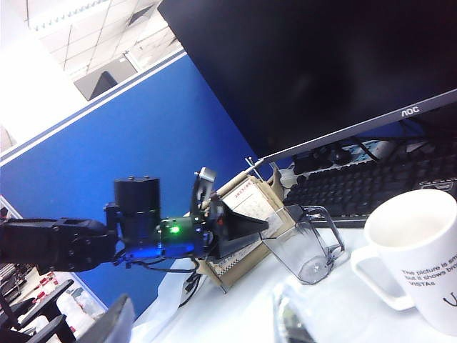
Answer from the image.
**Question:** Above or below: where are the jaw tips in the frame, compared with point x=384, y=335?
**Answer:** above

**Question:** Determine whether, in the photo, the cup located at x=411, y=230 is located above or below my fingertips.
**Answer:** above

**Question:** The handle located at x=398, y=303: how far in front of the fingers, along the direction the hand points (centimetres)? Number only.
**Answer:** 17.5

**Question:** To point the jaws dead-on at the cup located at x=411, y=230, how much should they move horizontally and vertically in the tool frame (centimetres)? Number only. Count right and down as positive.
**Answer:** 18.9, 14.6

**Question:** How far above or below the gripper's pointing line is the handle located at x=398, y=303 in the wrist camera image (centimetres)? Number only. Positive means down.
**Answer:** 23.5

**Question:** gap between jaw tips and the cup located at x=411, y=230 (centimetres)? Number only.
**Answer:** 30.8

